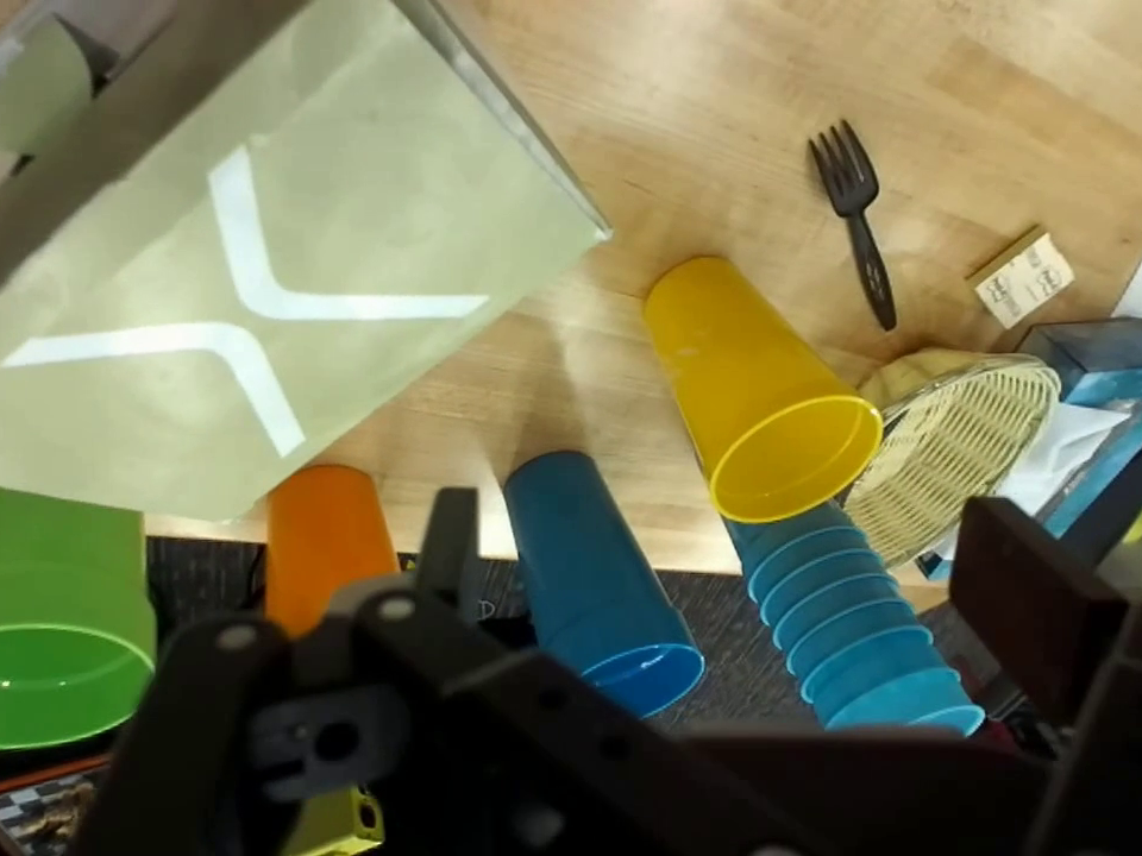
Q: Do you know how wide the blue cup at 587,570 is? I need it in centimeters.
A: 7.4 centimeters
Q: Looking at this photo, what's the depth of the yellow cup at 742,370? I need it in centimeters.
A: 40.7 centimeters
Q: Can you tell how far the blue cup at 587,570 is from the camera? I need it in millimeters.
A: 490 millimeters
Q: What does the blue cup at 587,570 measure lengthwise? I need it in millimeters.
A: 169 millimeters
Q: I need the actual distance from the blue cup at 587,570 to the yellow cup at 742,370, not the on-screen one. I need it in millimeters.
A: 153 millimeters
